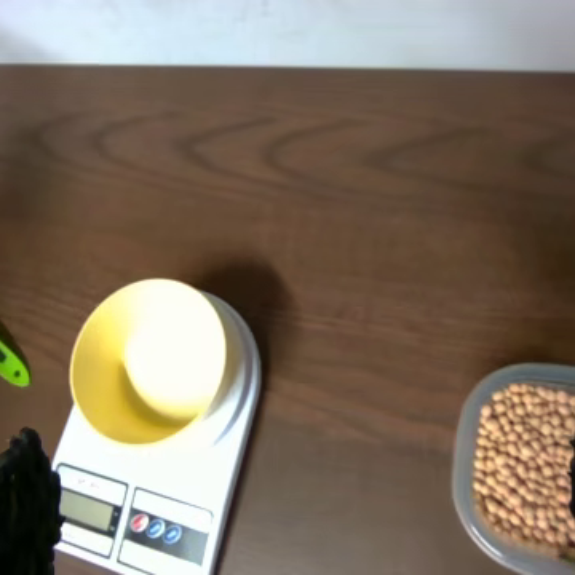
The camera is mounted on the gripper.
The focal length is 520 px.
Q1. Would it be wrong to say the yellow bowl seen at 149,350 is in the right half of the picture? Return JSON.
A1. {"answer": "yes"}

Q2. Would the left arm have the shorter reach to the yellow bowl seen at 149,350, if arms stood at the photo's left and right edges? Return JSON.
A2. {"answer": "yes"}

